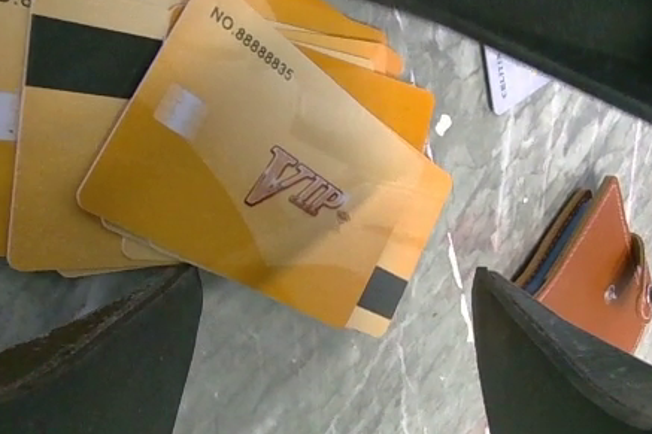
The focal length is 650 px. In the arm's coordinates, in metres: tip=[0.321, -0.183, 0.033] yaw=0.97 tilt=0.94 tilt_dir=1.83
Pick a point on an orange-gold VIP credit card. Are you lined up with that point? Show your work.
Orange-gold VIP credit card: pixel (249, 172)
Going straight down, the gripper lands at: (282, 261)
Error right in the image ≈ -0.009 m
Error up in the image ≈ 0.024 m
Image right, in the arm's axes = (cos(yaw), sin(yaw)) = (cos(0.97), sin(0.97)) = (0.565, 0.825)
Image up, in the arm's axes = (-sin(yaw), cos(yaw)) = (-0.825, 0.565)
Move = error right × image right + error up × image up = -0.009 × (0.565, 0.825) + 0.024 × (-0.825, 0.565) = (-0.025, 0.006) m
Goal = tip + move = (0.321, -0.183) + (-0.025, 0.006) = (0.296, -0.177) m
Length of the move = √((-0.025)² + 0.006²) = 0.026 m
Lined up (within 0.02 m)? 0.026 ≥ 0.02, so no
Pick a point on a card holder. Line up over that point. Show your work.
Card holder: pixel (584, 275)
Going straight down, the gripper lands at: (282, 261)
Error right in the image ≈ 0.146 m
Error up in the image ≈ -0.034 m
Image right, in the arm's axes = (cos(yaw), sin(yaw)) = (cos(0.97), sin(0.97)) = (0.565, 0.825)
Image up, in the arm's axes = (-sin(yaw), cos(yaw)) = (-0.825, 0.565)
Move = error right × image right + error up × image up = 0.146 × (0.565, 0.825) + (-0.034) × (-0.825, 0.565) = (0.111, 0.101) m
Goal = tip + move = (0.321, -0.183) + (0.111, 0.101) = (0.432, -0.082) m
Length of the move = √(0.111² + 0.101²) = 0.150 m
Lined up before moving (within 0.02 m)? 0.150 ≥ 0.02, so no
